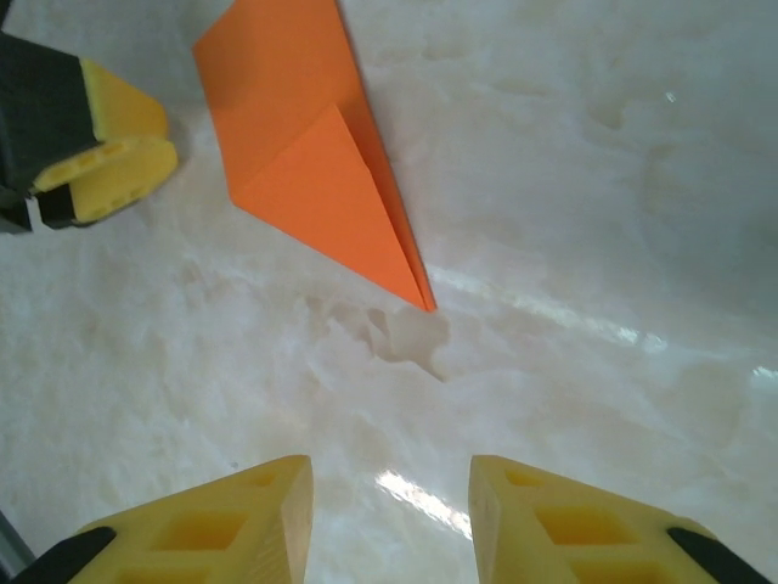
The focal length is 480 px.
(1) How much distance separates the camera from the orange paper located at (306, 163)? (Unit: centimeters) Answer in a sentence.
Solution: Its depth is about 21.1 centimetres.
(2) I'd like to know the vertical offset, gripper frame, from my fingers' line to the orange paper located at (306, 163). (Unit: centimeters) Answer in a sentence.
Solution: The orange paper located at (306, 163) is 3.4 centimetres up.
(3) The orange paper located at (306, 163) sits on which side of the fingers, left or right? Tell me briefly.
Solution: Going by the photo, left.
